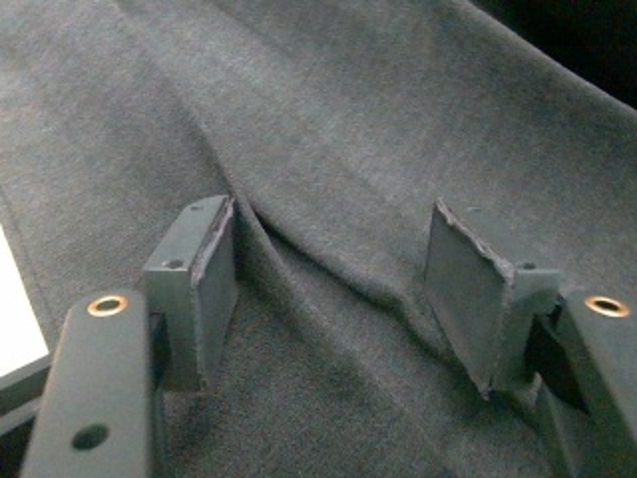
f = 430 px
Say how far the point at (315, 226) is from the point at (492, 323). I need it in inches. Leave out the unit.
2.4
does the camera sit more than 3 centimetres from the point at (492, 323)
Yes.
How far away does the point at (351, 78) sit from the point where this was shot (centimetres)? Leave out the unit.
16.6
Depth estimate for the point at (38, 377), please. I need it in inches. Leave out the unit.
2.6
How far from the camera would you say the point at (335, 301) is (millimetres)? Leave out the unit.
117
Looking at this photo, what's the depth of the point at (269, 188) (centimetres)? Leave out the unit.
13.4
